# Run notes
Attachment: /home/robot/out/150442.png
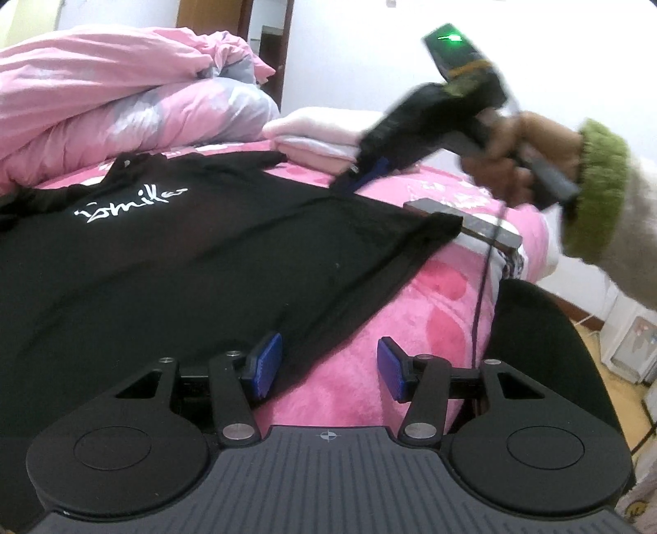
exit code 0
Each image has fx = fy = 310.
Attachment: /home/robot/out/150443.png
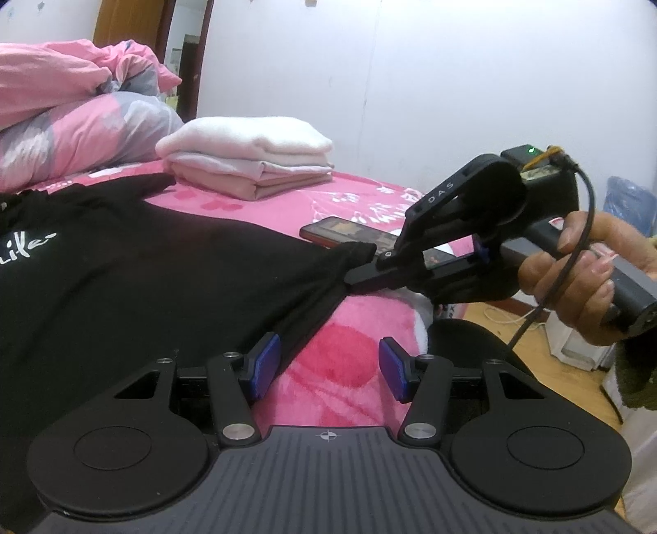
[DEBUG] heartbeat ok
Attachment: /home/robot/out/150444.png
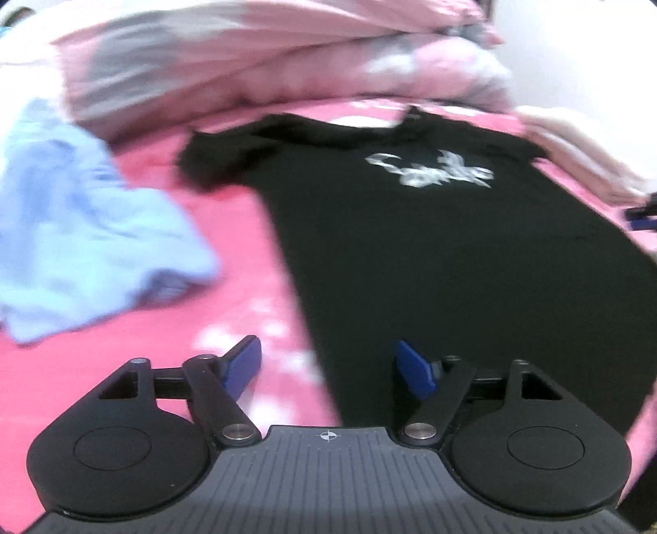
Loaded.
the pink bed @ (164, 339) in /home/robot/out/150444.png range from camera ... 160 millimeters
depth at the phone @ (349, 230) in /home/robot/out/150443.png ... 338 millimeters
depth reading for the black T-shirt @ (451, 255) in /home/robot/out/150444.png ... 229 millimeters
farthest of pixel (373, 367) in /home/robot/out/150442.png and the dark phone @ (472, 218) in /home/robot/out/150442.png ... the dark phone @ (472, 218) in /home/robot/out/150442.png
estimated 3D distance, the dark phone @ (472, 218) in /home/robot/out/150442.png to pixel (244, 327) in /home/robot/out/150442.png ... 344 millimeters
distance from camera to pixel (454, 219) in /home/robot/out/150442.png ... 315 millimeters
